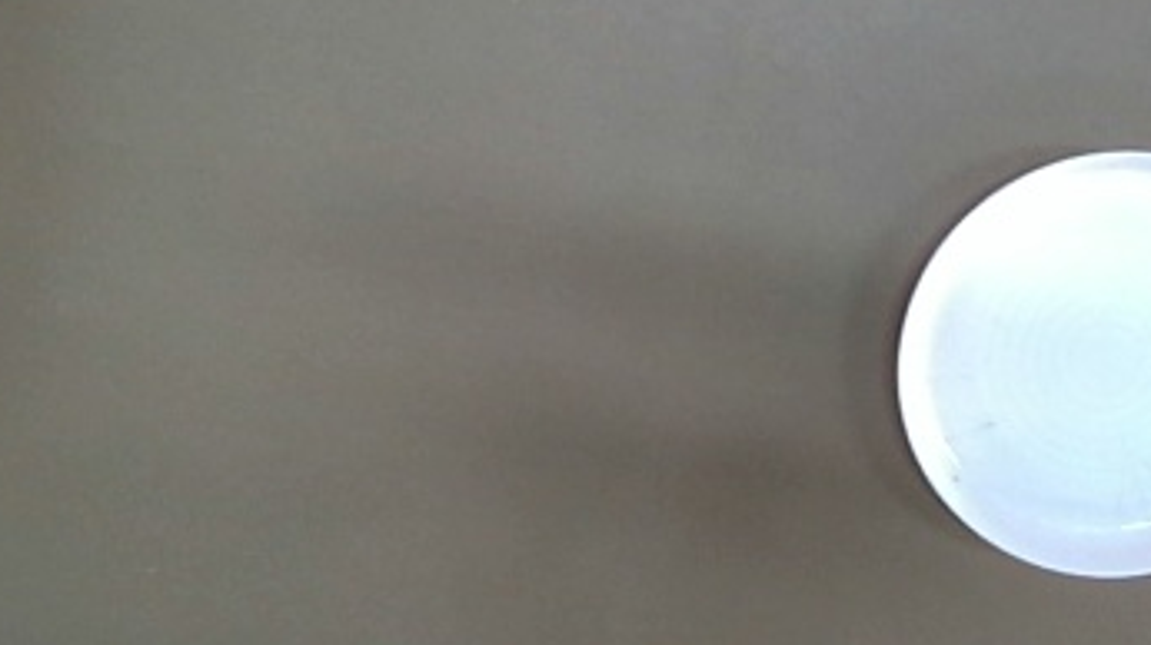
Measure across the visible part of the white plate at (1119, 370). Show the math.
True size ≈ 18.6 cm
Edges: (1119, 154), (1119, 576)
Size in pixels = 576 − 154 = 422 px
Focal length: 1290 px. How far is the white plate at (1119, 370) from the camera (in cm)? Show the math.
Depth = focal length × true size ÷ size in pixels = 1290 × 18.6 ÷ 422 = 56.9 cm
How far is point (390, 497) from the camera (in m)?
0.583
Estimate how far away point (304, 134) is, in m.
0.560
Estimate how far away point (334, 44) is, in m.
0.554
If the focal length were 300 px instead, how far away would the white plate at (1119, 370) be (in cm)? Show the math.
Depth = focal length × true size ÷ size in pixels = 300 × 18.6 ÷ 422 = 13.2 cm
